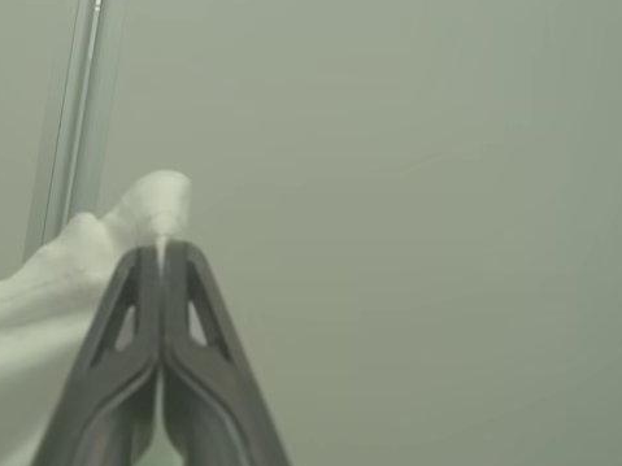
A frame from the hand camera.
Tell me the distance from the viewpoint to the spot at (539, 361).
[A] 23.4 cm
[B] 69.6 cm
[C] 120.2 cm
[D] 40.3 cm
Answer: B
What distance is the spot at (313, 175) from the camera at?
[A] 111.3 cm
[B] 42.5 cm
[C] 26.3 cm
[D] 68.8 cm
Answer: D
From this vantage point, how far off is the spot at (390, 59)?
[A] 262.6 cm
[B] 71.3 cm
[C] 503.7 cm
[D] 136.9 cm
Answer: B
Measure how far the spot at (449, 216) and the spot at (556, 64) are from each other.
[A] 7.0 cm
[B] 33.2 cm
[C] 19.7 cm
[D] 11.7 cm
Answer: C
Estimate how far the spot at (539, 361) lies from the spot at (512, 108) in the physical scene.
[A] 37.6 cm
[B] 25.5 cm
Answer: B
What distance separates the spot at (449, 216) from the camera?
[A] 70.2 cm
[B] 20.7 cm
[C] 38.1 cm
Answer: A
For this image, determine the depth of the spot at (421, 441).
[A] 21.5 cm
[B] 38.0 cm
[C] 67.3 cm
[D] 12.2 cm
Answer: C
